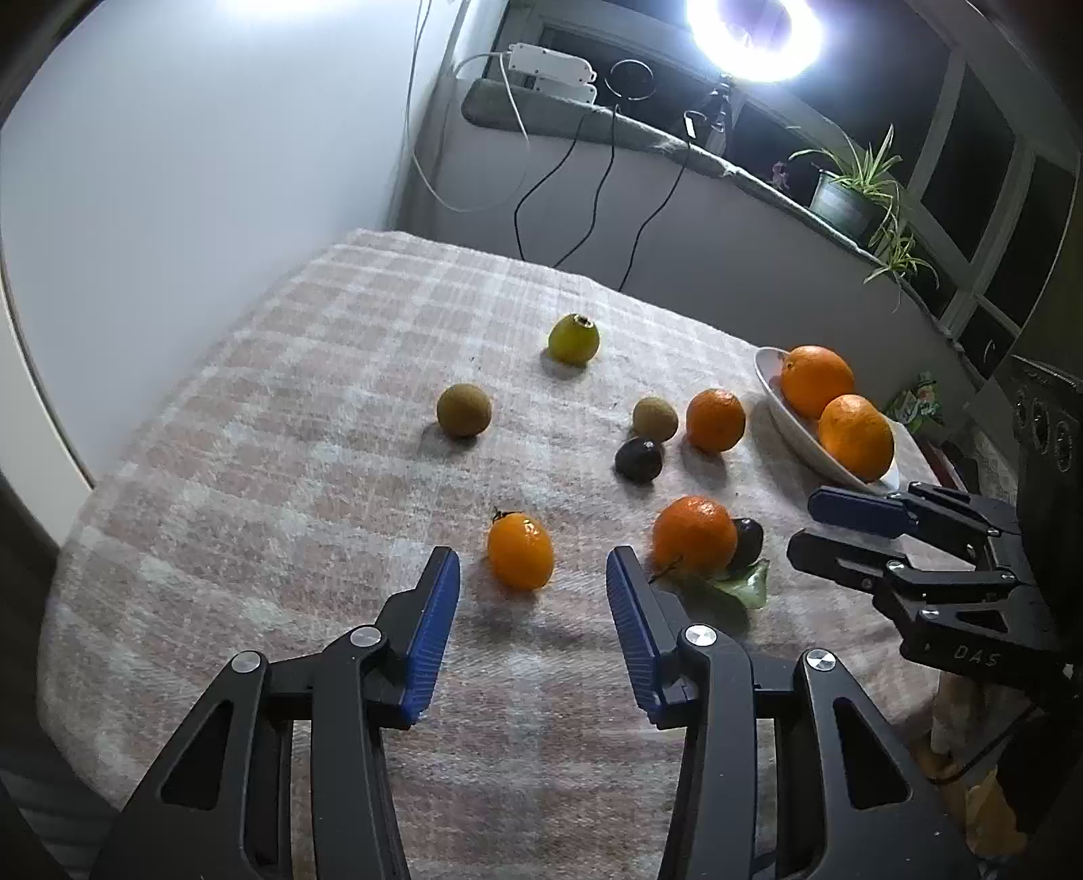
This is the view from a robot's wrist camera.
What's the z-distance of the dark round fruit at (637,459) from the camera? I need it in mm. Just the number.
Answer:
208
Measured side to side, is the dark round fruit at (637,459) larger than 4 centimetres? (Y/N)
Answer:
N.
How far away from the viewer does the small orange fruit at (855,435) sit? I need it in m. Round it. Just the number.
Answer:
0.24
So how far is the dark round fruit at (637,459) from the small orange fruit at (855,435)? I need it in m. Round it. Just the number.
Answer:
0.19
